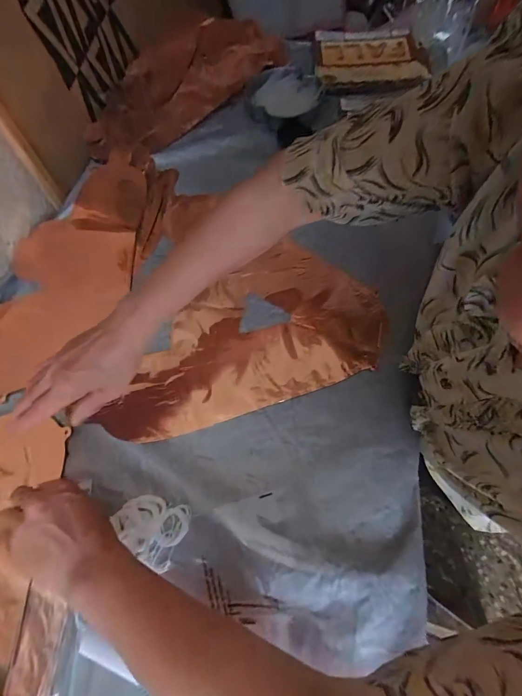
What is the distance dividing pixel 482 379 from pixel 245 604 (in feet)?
1.057

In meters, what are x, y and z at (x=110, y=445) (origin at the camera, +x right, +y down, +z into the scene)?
(-0.186, 0.120, 0.421)

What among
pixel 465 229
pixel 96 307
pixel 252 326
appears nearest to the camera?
pixel 465 229

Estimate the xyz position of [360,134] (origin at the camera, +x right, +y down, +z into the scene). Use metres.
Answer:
(0.084, -0.180, 0.287)

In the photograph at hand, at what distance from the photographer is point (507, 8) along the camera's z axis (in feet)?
2.788

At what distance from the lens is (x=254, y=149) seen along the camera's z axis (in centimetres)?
62.1

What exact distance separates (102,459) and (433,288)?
0.418 m

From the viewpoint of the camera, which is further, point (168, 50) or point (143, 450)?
point (168, 50)

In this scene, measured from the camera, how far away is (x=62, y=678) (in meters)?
0.337

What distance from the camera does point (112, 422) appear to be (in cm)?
43.3

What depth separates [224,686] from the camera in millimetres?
220

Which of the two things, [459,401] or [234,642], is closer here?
[234,642]

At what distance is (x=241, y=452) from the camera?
413 millimetres

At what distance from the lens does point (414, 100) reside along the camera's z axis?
0.260 metres

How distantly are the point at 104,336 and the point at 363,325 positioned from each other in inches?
12.76

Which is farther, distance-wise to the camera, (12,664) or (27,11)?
(27,11)

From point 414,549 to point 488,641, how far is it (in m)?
0.184

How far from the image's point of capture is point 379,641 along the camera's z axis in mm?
329

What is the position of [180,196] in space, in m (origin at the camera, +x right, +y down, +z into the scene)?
(-0.134, -0.253, 0.570)

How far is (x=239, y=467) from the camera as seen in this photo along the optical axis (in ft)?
1.333

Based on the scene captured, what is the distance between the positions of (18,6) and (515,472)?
0.844 m

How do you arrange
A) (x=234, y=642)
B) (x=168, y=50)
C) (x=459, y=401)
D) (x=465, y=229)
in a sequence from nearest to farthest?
(x=234, y=642)
(x=465, y=229)
(x=459, y=401)
(x=168, y=50)

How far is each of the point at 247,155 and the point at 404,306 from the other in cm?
39.1
